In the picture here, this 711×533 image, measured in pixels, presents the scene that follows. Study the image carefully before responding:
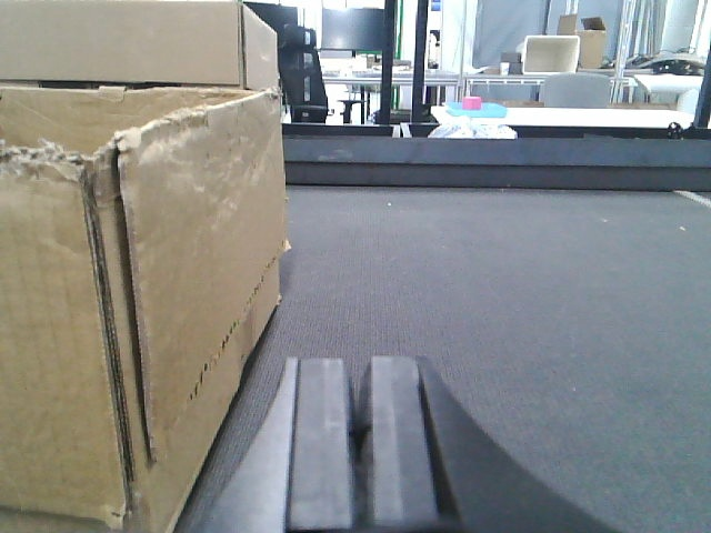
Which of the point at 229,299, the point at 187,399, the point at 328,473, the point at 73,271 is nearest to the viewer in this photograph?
the point at 328,473

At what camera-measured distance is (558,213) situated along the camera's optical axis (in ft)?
2.542

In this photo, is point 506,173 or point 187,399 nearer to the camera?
point 187,399

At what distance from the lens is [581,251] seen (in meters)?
0.639

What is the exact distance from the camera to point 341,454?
0.264 ft

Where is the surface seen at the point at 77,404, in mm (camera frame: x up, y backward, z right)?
(-55, -195, -98)

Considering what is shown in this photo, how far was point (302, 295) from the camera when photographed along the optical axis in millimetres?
522

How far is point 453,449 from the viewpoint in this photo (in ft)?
0.261

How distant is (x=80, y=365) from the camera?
189 mm

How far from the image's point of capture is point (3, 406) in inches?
7.84

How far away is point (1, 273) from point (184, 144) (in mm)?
85

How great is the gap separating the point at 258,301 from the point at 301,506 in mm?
345

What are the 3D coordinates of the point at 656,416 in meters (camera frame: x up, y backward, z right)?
(-0.108, -0.353, 0.191)

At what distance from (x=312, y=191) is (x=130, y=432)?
70.8cm

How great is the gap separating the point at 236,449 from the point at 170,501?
0.076 meters

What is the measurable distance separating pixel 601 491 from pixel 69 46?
92.3 centimetres

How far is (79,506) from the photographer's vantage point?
21.1 centimetres

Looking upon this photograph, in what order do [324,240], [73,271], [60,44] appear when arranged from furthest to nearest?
[60,44] → [324,240] → [73,271]

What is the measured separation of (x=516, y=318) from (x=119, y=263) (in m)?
0.373

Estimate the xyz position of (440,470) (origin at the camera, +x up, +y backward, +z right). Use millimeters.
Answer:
(-30, -76, 12)

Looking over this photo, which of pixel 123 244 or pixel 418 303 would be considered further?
pixel 418 303

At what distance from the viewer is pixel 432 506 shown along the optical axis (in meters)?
0.071

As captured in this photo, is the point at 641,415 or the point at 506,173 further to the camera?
the point at 506,173
